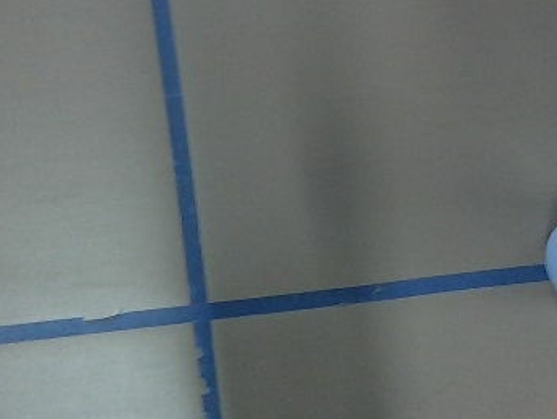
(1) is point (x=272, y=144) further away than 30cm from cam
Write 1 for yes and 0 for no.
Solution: 1
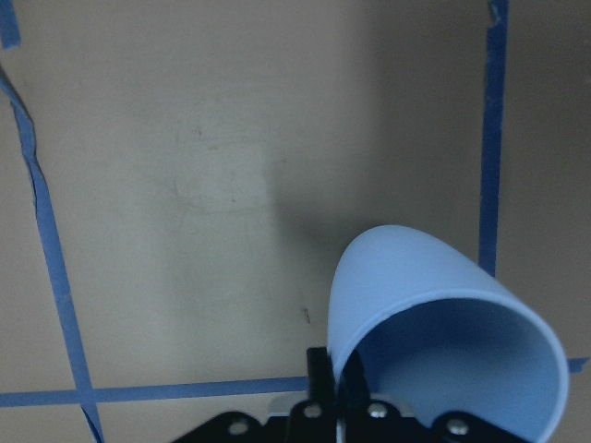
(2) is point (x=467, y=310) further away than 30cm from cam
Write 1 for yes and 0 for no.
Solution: 0
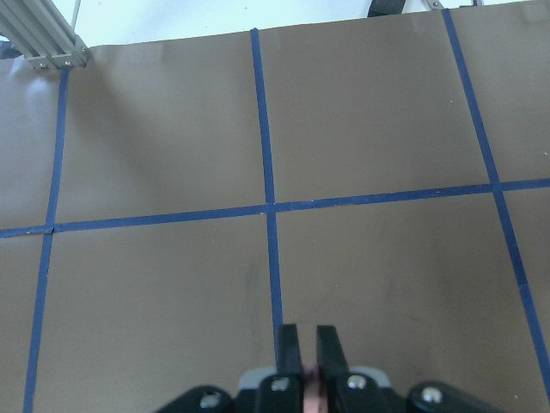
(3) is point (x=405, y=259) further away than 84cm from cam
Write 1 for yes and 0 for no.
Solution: 0
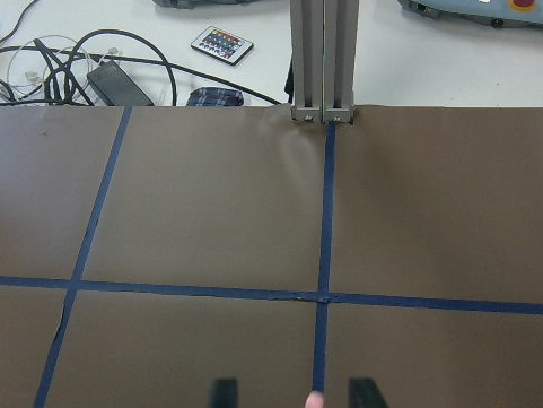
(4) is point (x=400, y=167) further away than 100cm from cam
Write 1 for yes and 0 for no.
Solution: 0
